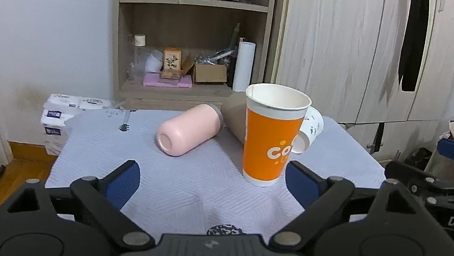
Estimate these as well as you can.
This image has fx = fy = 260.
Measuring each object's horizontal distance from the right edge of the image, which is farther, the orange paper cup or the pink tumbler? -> the pink tumbler
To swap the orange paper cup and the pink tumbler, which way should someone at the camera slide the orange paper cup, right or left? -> left
